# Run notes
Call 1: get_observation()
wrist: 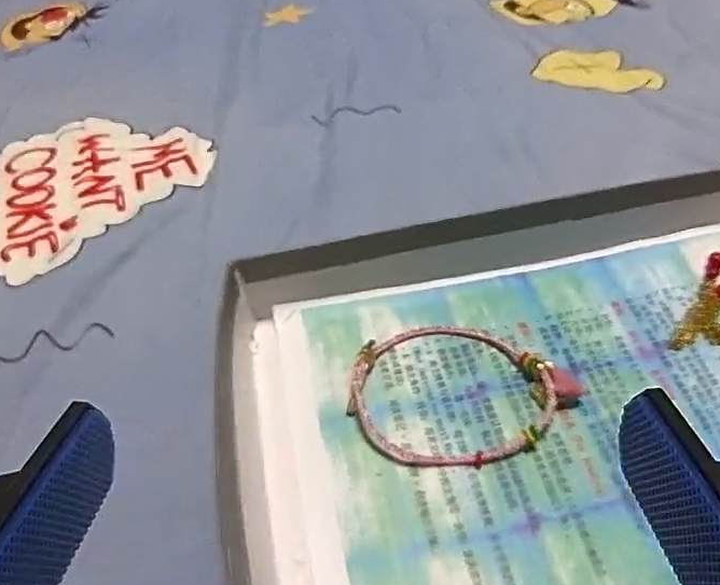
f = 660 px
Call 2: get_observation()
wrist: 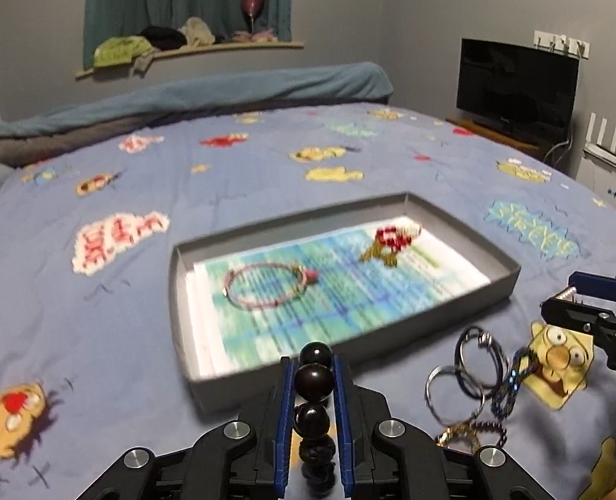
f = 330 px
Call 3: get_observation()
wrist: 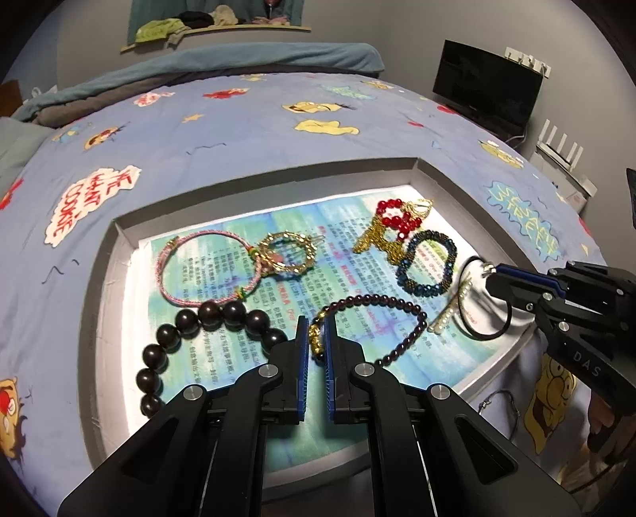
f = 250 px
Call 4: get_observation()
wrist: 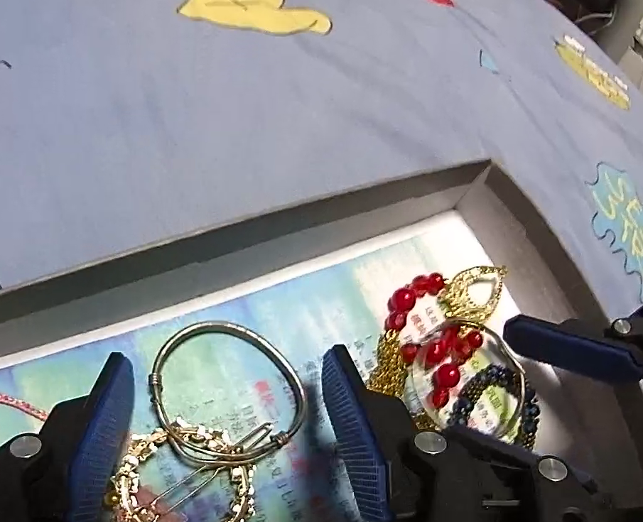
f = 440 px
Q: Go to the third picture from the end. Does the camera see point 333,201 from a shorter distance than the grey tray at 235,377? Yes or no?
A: no
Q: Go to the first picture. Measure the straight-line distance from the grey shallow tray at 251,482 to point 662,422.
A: About 6.4 in.
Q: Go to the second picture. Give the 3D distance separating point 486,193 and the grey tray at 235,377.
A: I get 19.9 in.
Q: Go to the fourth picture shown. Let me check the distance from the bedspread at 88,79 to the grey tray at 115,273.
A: Looks like 5.0 in.
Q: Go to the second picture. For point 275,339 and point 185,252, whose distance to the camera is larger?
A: Point 185,252, it's more distant.
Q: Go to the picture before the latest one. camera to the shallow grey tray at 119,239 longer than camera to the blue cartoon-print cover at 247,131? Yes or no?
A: no
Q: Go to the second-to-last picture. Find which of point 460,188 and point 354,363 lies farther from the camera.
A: Point 460,188 is further.
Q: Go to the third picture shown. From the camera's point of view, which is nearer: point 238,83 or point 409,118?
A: Point 409,118 is in front.
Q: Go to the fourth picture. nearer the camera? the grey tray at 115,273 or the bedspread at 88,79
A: Going with the grey tray.
